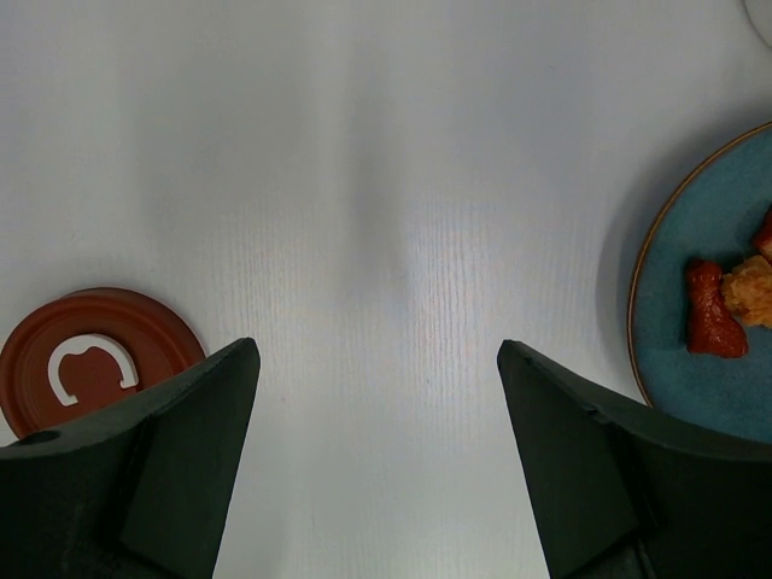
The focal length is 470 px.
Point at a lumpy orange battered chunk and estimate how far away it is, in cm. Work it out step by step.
Location: (746, 288)
Endpoints: (746, 261), (746, 323)
Apparent size = 323 − 261 = 62 px
Real size ≈ 3.6 cm
Distance = focal length × real size ÷ apparent size = 470 × 3.6 ÷ 62 = 27.3 cm
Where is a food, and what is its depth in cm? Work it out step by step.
Location: (717, 334)
Endpoints: (716, 264), (717, 354)
Apparent size = √((717 − 716)² + (354 − 264)²) = 90 px
Real size ≈ 5.3 cm
Distance = focal length × real size ÷ apparent size = 470 × 5.3 ÷ 90 = 27.7 cm
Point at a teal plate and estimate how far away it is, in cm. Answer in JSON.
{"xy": [712, 217], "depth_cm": 27.3}
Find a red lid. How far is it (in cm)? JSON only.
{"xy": [100, 344], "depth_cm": 26.4}
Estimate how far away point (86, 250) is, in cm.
27.1
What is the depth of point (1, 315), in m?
0.28
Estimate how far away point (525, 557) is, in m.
0.33
